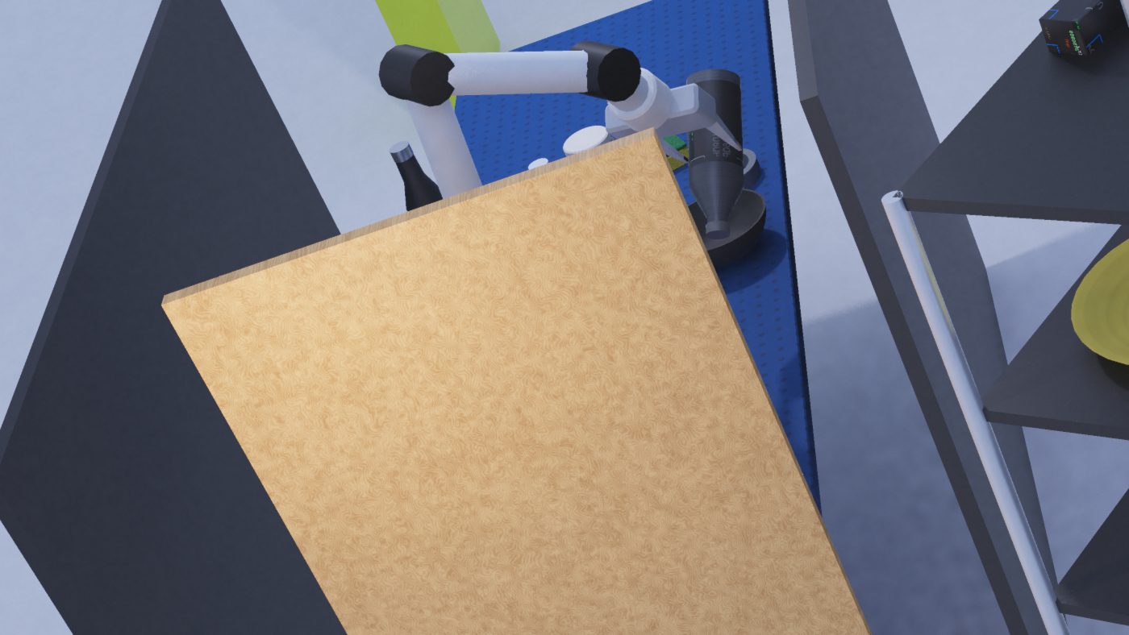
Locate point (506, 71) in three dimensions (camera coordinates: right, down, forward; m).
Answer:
(-0.067, -0.282, 2.921)

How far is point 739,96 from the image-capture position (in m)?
3.223

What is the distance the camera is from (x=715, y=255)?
133.34 inches

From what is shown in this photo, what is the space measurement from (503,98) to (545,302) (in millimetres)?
1498

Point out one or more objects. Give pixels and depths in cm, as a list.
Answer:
- bottle (717, 155): 317.1 cm

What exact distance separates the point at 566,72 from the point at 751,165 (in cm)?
70.7

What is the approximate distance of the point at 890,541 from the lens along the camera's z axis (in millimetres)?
3988

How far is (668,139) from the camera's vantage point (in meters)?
3.741

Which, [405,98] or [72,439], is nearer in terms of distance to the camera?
[405,98]

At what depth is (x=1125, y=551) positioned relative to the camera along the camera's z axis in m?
2.563

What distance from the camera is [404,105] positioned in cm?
609.3

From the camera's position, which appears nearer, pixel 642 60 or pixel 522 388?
pixel 522 388

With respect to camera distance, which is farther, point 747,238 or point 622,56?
point 747,238

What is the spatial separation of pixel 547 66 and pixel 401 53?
16.8 centimetres

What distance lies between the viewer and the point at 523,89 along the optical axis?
293.7 centimetres

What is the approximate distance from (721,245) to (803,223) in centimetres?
154.8

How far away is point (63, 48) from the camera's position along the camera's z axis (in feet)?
24.173

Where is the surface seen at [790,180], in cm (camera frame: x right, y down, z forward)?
(44.9, -27.1, 506.0)
